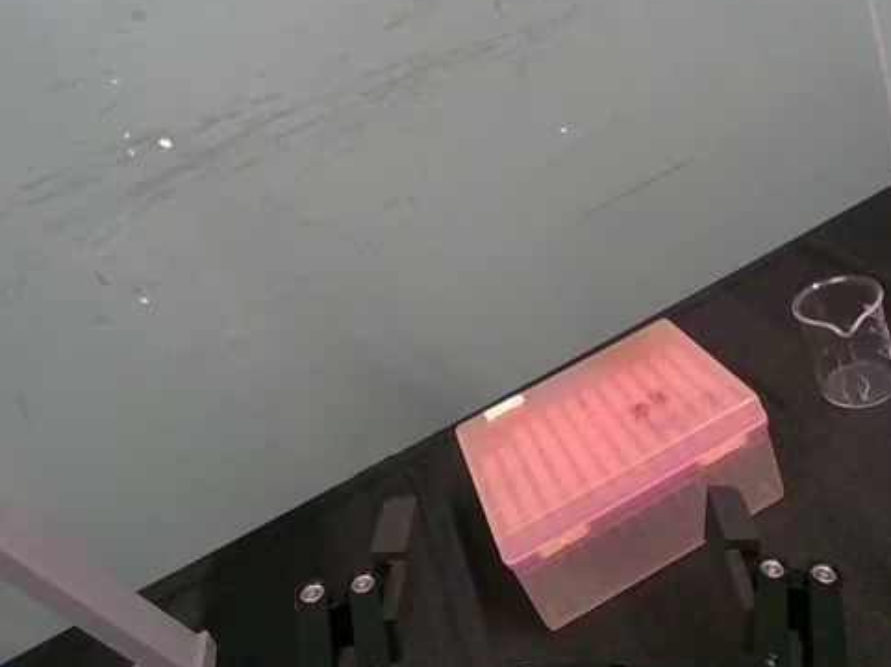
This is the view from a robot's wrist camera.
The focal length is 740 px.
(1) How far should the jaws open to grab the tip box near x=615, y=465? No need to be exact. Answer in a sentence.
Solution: I'd put it at 12 cm.
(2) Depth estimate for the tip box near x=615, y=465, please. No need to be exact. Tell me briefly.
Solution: 30 cm or so.
